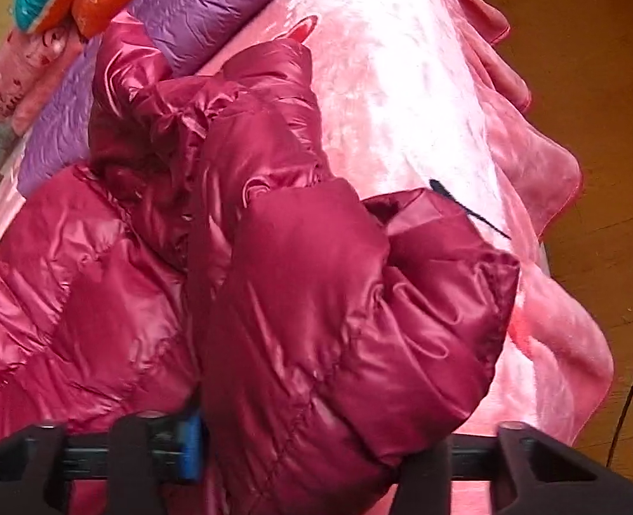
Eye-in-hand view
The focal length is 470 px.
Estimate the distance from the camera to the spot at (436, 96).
The estimated depth of the spot at (436, 96) from the camera is 0.278 meters.

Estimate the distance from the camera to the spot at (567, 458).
The estimated depth of the spot at (567, 458) from the camera is 0.073 meters.

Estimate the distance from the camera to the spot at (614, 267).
The estimated depth of the spot at (614, 267) from the camera is 0.525 meters.

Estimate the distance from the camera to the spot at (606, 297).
The estimated depth of the spot at (606, 297) from the camera is 0.519 meters.

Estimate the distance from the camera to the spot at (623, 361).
The estimated depth of the spot at (623, 361) from the camera is 0.471 meters.

